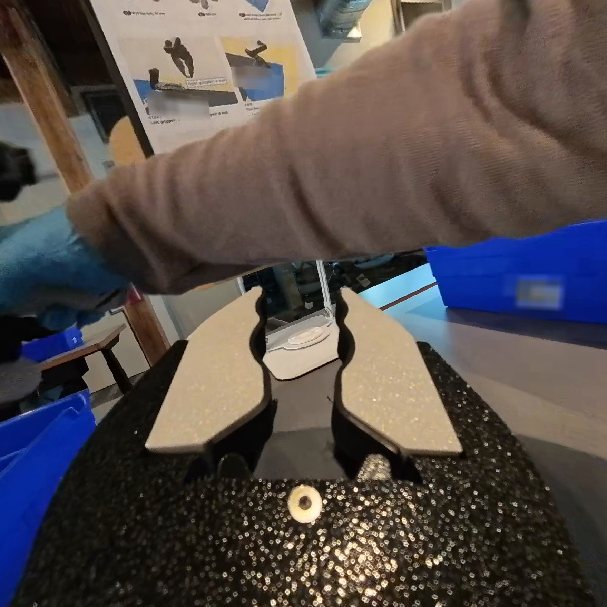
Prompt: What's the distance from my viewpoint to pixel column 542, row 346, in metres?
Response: Roughly 0.268 m

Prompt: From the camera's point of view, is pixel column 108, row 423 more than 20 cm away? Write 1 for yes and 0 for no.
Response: 0

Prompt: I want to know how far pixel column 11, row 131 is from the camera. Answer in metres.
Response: Roughly 2.810 m

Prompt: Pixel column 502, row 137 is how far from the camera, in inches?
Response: Roughly 4.1 in

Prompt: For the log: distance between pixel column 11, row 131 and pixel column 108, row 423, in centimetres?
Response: Roughly 435.3 cm

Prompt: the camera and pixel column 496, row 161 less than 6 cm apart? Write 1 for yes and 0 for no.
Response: 0

